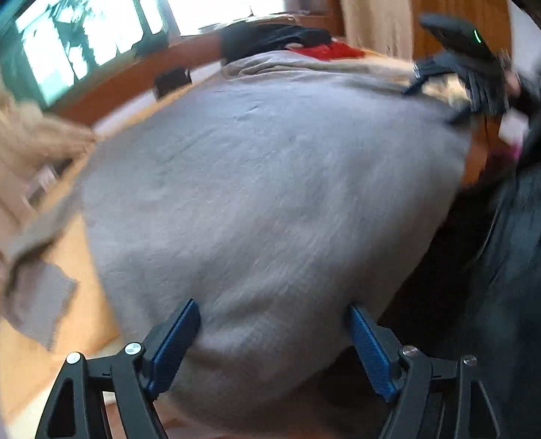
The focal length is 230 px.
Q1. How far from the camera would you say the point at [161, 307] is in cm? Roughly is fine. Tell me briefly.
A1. Approximately 11 cm.

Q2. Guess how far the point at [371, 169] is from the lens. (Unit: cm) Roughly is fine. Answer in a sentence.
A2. I'd say 14 cm.

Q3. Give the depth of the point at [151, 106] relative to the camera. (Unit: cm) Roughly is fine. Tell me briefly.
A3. Depth: 55 cm.

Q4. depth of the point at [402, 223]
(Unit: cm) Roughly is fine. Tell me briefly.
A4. Somewhere near 11 cm.

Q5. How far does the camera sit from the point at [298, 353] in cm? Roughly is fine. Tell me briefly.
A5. Roughly 9 cm.

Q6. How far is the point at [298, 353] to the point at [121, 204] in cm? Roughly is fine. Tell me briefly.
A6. 20 cm or so.

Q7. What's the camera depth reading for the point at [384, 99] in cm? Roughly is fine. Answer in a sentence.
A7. That's 23 cm.

